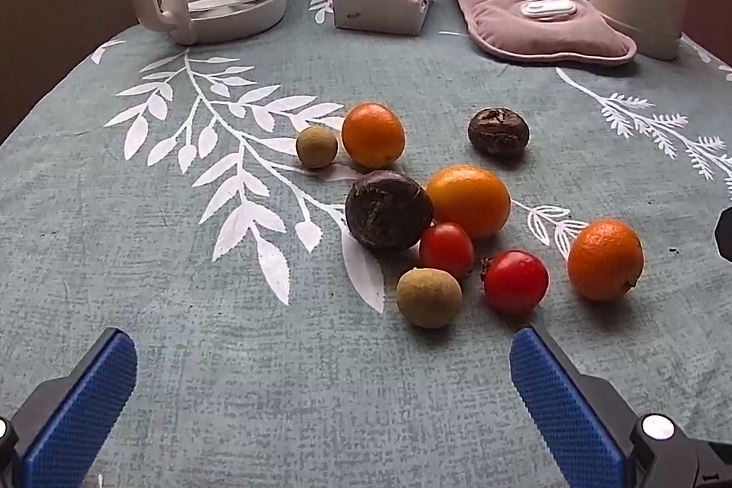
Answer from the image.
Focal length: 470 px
Hey, how wide's the smaller orange at <374, 139>? No need to be exact.
Answer:
roughly 4 centimetres
Say how far the small red cherry tomato at <514, 276> is from the smaller orange at <374, 139>. No need to be exact.
Answer:
approx 12 centimetres
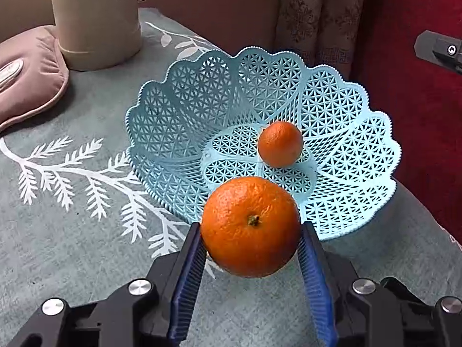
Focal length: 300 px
Hey, how wide's the large orange at <250, 222>? No need to be exact.
Answer:
roughly 4 centimetres
Say how far the light blue lattice basket at <196, 125> is from the pink pouch at <17, 79>. No need to be exact.
Answer:
approx 23 centimetres
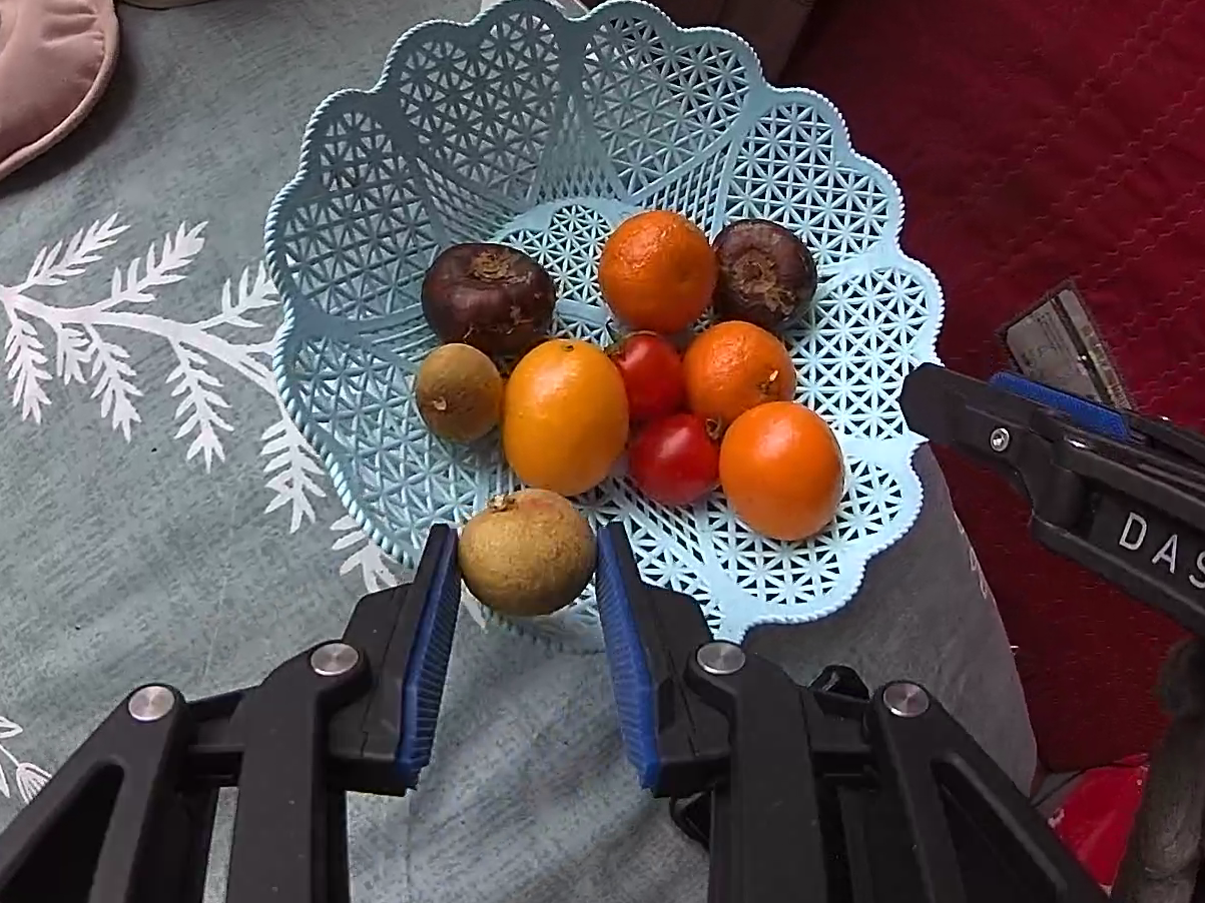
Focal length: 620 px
Say how far the small yellow-brown fruit at <530, 548> is from the orange at <563, 430>. No need to be exact.
Answer:
approx 6 centimetres
